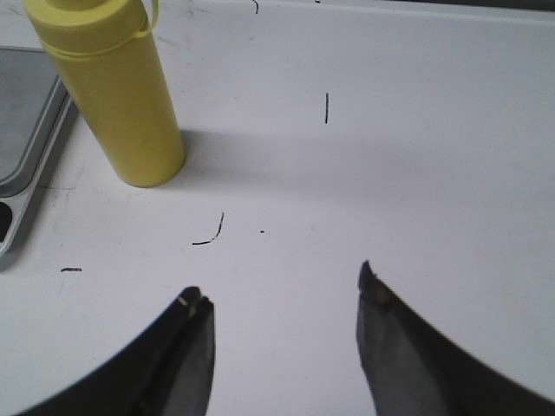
> How far must the jaws travel forward to reach the level of the bottle at pixel (x=99, y=42)? [cm] A rough figure will do. Format: JSON
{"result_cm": 15}
> Am I supposed to move up or down in my camera frame to point at the bottle at pixel (x=99, y=42)? Format: JSON
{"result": "up"}
> The bottle at pixel (x=99, y=42), left of the hand or right of it? Format: JSON
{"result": "left"}
